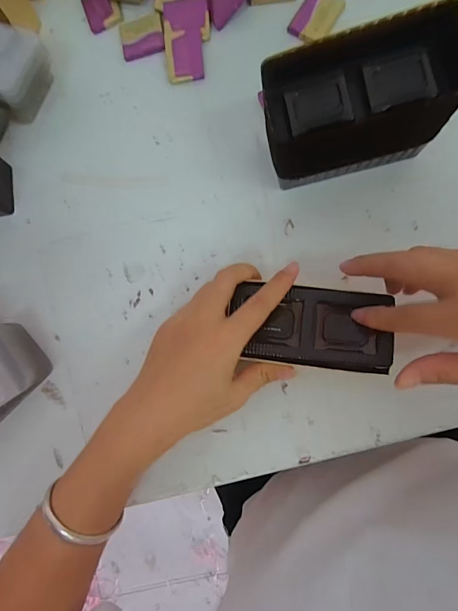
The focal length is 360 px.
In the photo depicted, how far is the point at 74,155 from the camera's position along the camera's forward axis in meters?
0.327

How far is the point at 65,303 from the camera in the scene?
313 mm

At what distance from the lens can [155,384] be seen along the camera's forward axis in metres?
0.233

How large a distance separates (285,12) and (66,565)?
461mm

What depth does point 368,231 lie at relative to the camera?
284mm

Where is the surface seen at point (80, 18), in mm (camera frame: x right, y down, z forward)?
(-138, -265, 334)

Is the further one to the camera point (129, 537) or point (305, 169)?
point (129, 537)

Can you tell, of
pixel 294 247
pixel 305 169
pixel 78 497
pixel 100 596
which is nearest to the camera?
pixel 78 497

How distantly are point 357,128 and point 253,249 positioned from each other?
110 millimetres

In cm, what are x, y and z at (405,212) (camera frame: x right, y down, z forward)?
(13.7, -7.2, 28.0)

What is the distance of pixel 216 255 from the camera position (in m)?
0.299

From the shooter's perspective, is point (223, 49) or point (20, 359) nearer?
point (20, 359)

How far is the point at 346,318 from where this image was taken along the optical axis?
0.811ft

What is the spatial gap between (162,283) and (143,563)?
1063mm

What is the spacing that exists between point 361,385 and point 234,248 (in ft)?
0.483

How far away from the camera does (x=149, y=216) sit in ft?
1.018

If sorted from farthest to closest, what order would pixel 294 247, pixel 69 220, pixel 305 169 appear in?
pixel 69 220
pixel 294 247
pixel 305 169

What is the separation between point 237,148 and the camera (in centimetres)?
30.5

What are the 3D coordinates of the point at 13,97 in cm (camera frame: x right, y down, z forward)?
(-17.5, -16.9, 29.0)

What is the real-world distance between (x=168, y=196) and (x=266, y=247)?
0.322 ft

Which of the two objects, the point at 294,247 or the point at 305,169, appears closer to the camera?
the point at 305,169

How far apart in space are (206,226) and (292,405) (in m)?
0.163

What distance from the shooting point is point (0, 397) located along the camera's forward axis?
27.5cm
